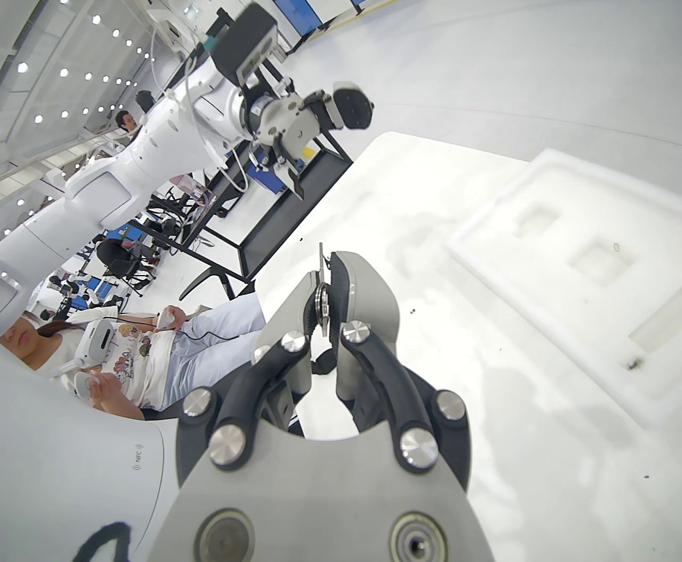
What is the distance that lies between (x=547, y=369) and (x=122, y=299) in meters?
5.449

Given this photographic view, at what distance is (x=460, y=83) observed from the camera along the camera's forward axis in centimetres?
157.3

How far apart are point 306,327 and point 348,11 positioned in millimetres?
5817

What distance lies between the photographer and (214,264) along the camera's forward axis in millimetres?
1143

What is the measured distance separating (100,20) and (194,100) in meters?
6.006

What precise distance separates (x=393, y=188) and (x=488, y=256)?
0.310m

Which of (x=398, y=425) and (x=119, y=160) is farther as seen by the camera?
(x=119, y=160)

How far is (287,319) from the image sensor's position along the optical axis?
99 millimetres

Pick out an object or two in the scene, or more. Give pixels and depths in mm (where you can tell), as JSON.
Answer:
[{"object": "white foam tray", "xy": [532, 175], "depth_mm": 357}, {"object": "small metal key", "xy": [321, 263]}]

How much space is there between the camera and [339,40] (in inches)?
153.20

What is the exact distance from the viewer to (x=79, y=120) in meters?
4.652

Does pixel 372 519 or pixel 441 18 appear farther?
pixel 441 18

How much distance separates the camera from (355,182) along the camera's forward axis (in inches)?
27.77

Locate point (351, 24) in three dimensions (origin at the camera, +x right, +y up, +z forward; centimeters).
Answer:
(30.7, 387.3, 381.9)

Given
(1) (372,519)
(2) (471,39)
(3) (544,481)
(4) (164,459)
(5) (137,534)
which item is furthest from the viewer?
(2) (471,39)

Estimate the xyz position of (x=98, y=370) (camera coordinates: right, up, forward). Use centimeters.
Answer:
(-70.6, -30.4, 73.3)

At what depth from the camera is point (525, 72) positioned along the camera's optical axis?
1.275 metres

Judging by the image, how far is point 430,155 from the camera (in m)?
0.567
